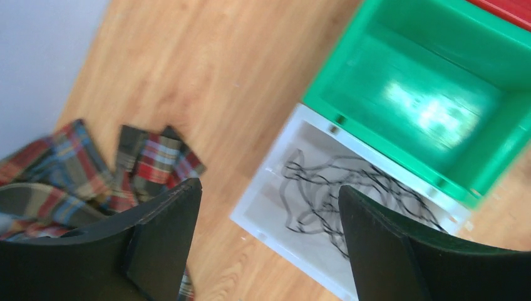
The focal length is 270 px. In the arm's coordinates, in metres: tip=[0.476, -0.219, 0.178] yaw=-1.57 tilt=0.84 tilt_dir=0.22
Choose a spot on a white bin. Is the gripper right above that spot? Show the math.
White bin: pixel (323, 148)
Spot straight below the gripper: (304, 163)
Offset right in the image ≈ 0.021 m
Offset up in the image ≈ 0.016 m
Image right, in the arm's axes = (cos(yaw), sin(yaw)) = (cos(-1.57), sin(-1.57)) = (0.001, -1.000)
Image up, in the arm's axes = (-sin(yaw), cos(yaw)) = (1.000, 0.001)
Move = offset right × image right + offset up × image up = 0.021 × (0.001, -1.000) + 0.016 × (1.000, 0.001) = (0.016, -0.021) m
New position = tip + move = (0.476, -0.219) + (0.016, -0.021) = (0.492, -0.240) m
Length of the move = √(0.016² + (-0.021)²) = 0.026 m
Lined up (within 0.02 m)? 0.026 ≥ 0.02, so no
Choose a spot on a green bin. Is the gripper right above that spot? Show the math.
Green bin: pixel (421, 86)
Spot straight below the gripper: (304, 163)
Offset right in the image ≈ 0.115 m
Offset up in the image ≈ 0.081 m
Image right, in the arm's axes = (cos(yaw), sin(yaw)) = (cos(-1.57), sin(-1.57)) = (0.001, -1.000)
Image up, in the arm's axes = (-sin(yaw), cos(yaw)) = (1.000, 0.001)
Move = offset right × image right + offset up × image up = 0.115 × (0.001, -1.000) + 0.081 × (1.000, 0.001) = (0.081, -0.115) m
New position = tip + move = (0.476, -0.219) + (0.081, -0.115) = (0.557, -0.334) m
Length of the move = √(0.081² + (-0.115)²) = 0.141 m
Lined up (within 0.02 m)? 0.141 ≥ 0.02, so no
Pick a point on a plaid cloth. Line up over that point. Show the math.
Plaid cloth: pixel (57, 181)
Spot straight below the gripper: (304, 163)
Offset right in the image ≈ -0.322 m
Offset up in the image ≈ -0.035 m
Image right, in the arm's axes = (cos(yaw), sin(yaw)) = (cos(-1.57), sin(-1.57)) = (0.001, -1.000)
Image up, in the arm's axes = (-sin(yaw), cos(yaw)) = (1.000, 0.001)
Move = offset right × image right + offset up × image up = -0.322 × (0.001, -1.000) + (-0.035) × (1.000, 0.001) = (-0.035, 0.322) m
New position = tip + move = (0.476, -0.219) + (-0.035, 0.322) = (0.441, 0.103) m
Length of the move = √((-0.035)² + 0.322²) = 0.324 m
Already lined up (within 0.02 m)? 0.324 ≥ 0.02, so no
